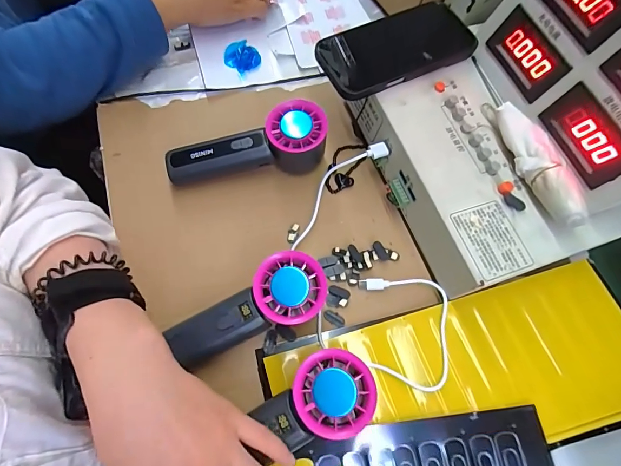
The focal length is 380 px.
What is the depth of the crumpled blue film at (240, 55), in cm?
43.9
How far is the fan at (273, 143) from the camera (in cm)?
37.3
